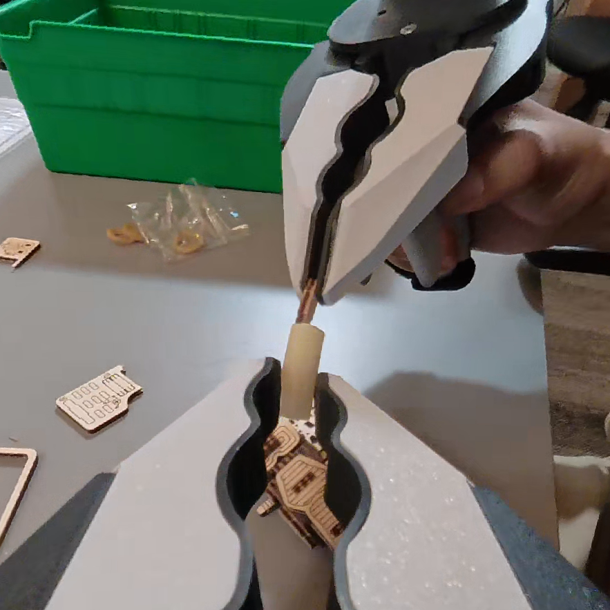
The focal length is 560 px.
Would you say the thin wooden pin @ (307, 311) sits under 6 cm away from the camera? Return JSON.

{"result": false}

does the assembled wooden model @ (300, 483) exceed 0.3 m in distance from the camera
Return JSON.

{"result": false}

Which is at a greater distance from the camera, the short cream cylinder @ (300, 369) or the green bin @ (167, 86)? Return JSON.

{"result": "green bin"}

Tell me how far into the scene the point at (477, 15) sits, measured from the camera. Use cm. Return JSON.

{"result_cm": 21.0}

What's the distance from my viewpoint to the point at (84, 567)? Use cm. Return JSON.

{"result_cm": 7.2}

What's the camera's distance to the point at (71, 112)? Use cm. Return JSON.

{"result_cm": 44.0}

